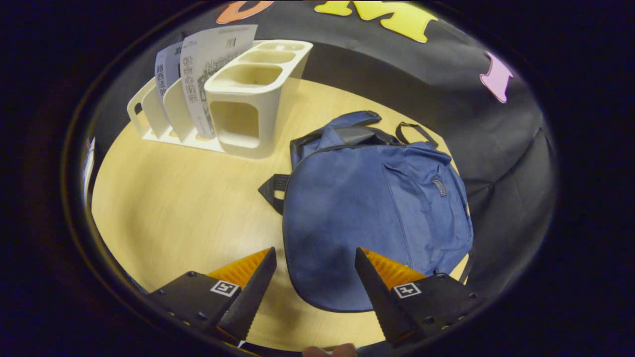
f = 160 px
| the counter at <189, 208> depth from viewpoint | 23 centimetres |
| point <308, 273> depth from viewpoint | 19 centimetres |
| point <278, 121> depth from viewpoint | 25 centimetres |
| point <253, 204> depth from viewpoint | 26 centimetres |
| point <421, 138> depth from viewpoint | 46 centimetres |
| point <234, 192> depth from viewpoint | 26 centimetres |
